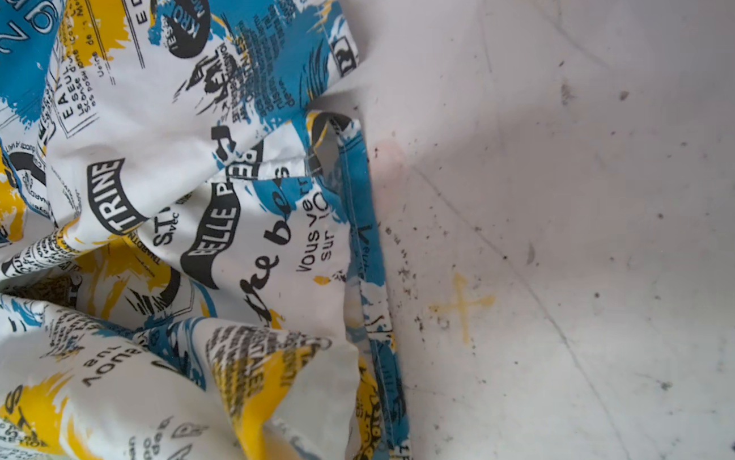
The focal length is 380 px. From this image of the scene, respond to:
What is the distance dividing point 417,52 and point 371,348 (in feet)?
0.39

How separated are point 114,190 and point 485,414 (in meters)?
0.19

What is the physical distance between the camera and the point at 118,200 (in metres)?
0.17

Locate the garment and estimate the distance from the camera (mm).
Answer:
(105, 191), 176 mm

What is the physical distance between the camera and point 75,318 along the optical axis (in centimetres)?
16.5

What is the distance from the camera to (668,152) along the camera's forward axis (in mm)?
137

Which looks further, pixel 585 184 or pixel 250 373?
pixel 585 184

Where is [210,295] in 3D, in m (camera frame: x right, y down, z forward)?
(-0.080, 0.032, 0.186)

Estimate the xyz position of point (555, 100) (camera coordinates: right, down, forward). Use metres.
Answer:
(0.067, -0.042, 0.150)

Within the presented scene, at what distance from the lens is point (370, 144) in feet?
0.57

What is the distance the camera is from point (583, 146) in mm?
146

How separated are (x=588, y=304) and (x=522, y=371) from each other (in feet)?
0.11

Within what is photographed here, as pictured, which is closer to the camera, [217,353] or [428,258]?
[217,353]

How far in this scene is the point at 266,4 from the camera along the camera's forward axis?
18.5 centimetres

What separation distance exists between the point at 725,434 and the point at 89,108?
0.984ft

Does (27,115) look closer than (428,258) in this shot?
No

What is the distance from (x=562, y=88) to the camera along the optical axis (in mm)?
149

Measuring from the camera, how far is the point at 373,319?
16.6 centimetres
